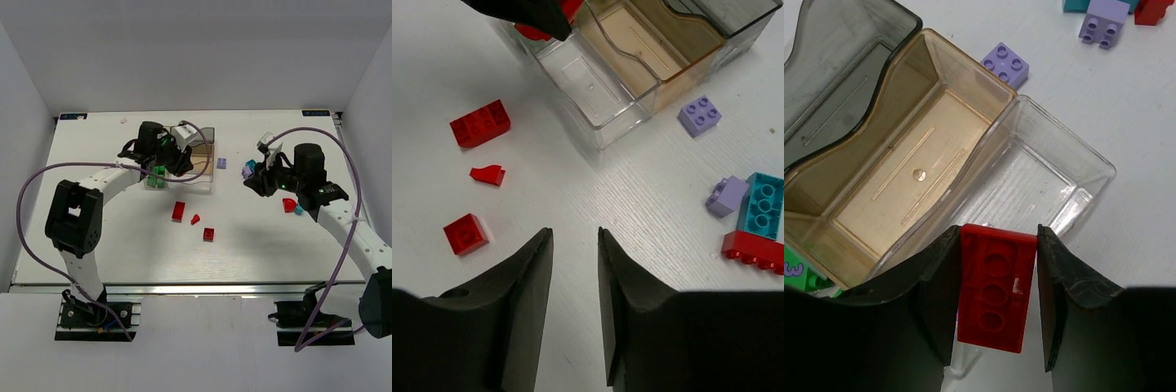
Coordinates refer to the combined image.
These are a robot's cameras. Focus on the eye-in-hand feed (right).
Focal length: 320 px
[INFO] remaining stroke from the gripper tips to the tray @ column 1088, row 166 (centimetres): 7.8
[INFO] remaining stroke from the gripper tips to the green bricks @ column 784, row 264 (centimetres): 2.0
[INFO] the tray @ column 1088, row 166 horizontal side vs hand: right
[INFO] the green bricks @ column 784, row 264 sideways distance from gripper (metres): left: 0.151
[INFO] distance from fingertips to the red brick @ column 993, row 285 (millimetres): 24
